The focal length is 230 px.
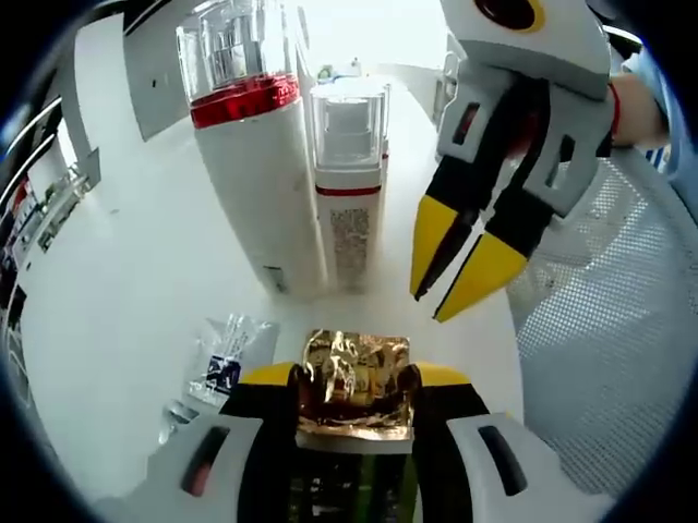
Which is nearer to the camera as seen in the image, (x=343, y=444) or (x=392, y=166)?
(x=343, y=444)

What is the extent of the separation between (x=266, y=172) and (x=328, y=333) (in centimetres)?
9.7

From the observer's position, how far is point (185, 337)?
12.6 cm

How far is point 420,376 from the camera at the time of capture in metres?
0.088

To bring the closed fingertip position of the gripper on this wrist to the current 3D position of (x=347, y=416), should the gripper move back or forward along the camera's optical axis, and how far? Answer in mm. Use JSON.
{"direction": "back", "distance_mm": 23}

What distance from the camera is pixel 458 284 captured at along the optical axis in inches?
3.41

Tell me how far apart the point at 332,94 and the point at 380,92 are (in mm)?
18

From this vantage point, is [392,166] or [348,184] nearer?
[348,184]

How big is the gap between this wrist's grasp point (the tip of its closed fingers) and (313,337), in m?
0.023

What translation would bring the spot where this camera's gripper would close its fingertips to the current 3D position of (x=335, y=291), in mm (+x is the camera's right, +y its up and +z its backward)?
(-9, 30, -30)

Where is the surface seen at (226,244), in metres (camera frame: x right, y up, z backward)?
(-0.113, 0.015, -0.183)

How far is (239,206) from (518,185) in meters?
0.113

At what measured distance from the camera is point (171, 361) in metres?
0.113

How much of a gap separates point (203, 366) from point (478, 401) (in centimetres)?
15.1

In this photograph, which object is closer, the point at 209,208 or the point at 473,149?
the point at 473,149

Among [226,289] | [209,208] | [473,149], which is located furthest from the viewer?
[209,208]

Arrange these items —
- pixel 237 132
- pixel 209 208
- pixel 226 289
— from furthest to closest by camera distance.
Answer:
pixel 209 208
pixel 226 289
pixel 237 132

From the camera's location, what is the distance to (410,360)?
124 millimetres

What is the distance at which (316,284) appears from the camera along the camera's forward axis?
141 mm

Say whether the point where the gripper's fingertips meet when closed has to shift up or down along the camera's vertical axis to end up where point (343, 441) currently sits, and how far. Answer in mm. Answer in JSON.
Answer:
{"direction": "down", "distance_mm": 44}

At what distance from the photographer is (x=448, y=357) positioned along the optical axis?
12.4cm

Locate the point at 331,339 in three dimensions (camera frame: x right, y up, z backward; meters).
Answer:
(-0.013, -0.047, -0.132)

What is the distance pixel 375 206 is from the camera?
99mm

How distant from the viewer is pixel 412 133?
0.364 m

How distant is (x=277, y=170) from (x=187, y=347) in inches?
5.30

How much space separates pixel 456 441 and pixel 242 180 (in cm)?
11.1

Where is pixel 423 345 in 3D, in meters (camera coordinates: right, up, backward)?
(0.043, -0.052, -0.130)
